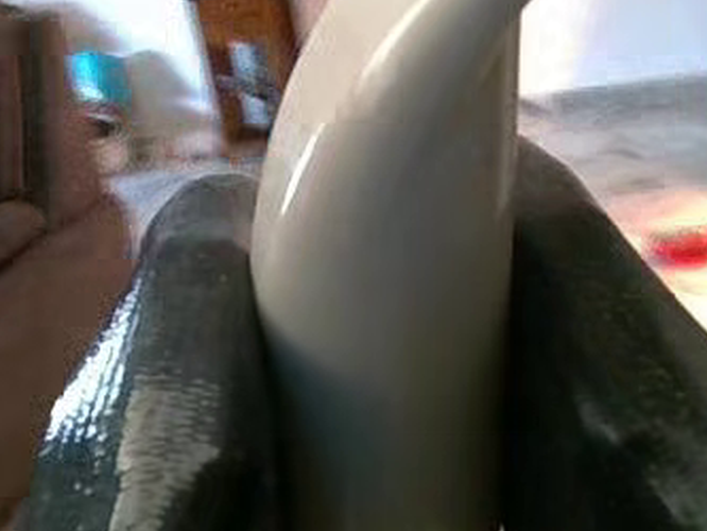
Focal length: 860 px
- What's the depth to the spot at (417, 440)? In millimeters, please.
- 71 mm
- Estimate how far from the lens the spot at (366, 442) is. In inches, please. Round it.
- 3 in
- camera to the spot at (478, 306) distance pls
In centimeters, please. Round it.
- 7 cm
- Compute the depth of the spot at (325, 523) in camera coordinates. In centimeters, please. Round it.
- 8 cm
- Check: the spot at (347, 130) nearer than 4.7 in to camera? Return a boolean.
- true
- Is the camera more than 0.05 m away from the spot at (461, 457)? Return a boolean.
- true
